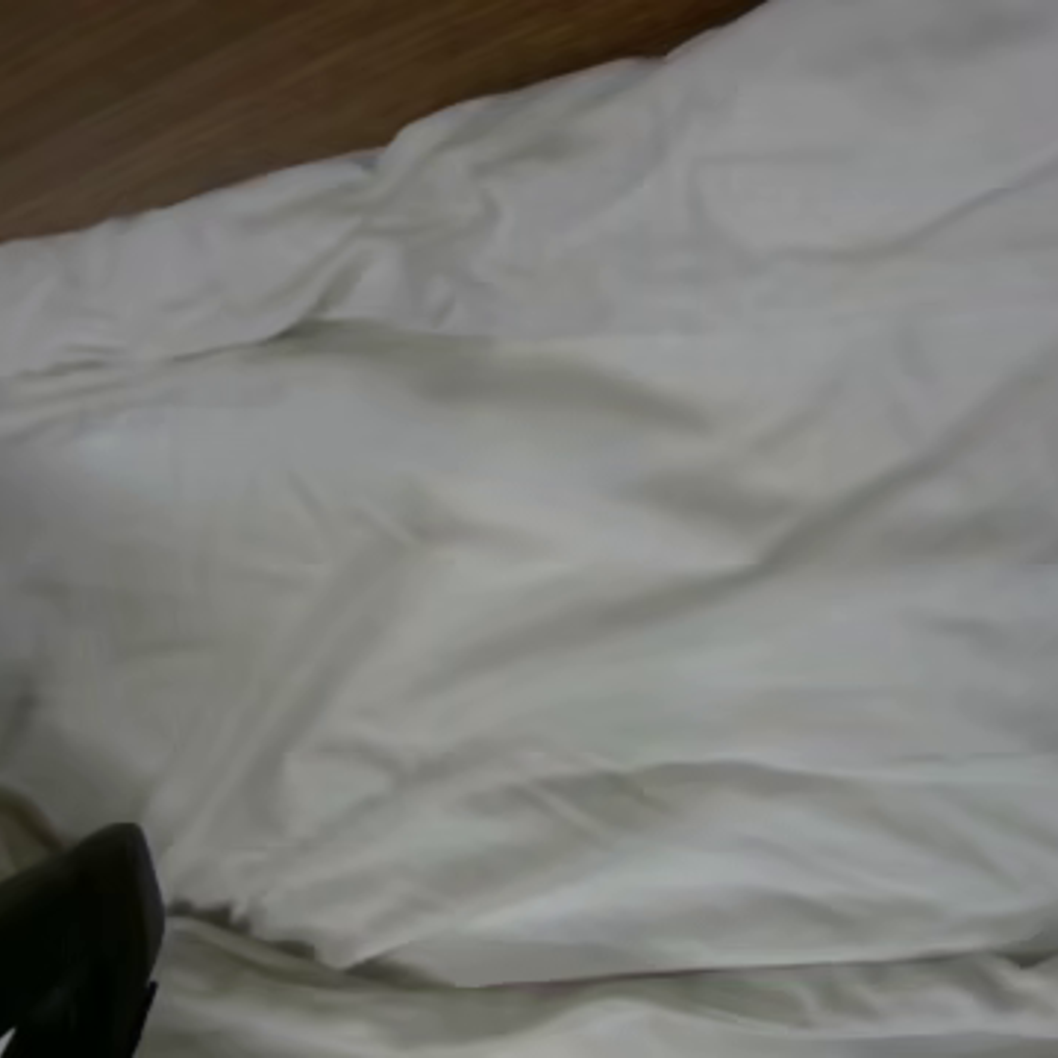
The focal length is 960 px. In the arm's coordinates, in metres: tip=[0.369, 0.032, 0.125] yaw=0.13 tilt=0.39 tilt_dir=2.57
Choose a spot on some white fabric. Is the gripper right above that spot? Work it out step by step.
White fabric: at (841, 474)
Spot straight below the gripper: (810, 575)
Offset right in the image ≈ 0.006 m
Offset up in the image ≈ 0.023 m
Image right, in the arm's axes = (cos(yaw), sin(yaw)) = (cos(0.13), sin(0.13)) = (0.992, 0.130)
Image up, in the arm's axes = (-sin(yaw), cos(yaw)) = (-0.130, 0.992)
Move = offset right * image right + offset up * image up = 0.006 * (0.992, 0.130) + 0.023 * (-0.130, 0.992) = (0.003, 0.024) m
New position = tip + move = (0.369, 0.032) + (0.003, 0.024) = (0.372, 0.056) m
Distance to move = sqrt(0.003^2 + 0.024^2) = 0.024 m
Lined up (within 0.02 m)? 0.024 >= 0.02, so no
